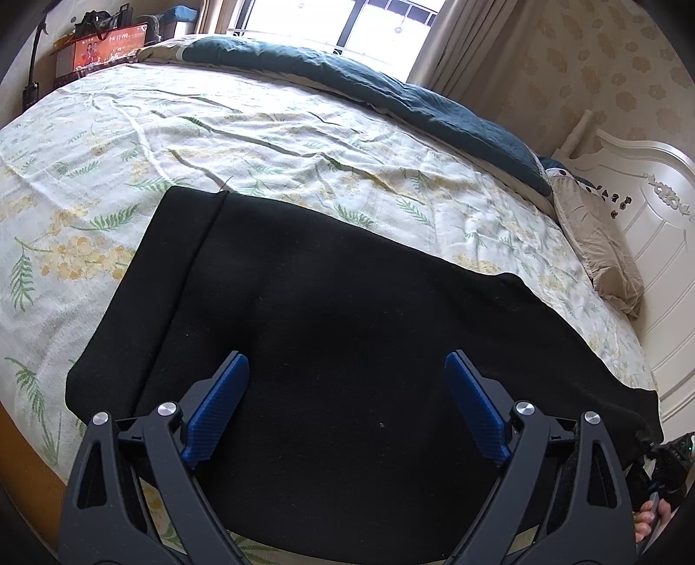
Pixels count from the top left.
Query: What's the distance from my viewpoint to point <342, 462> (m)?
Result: 0.100 m.
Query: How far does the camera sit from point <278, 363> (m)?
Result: 0.114 m.
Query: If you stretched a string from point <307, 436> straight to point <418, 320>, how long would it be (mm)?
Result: 98 mm.
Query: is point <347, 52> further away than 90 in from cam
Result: No.
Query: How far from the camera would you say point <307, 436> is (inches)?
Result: 4.0 in.
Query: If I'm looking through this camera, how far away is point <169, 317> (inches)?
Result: 4.2 in.
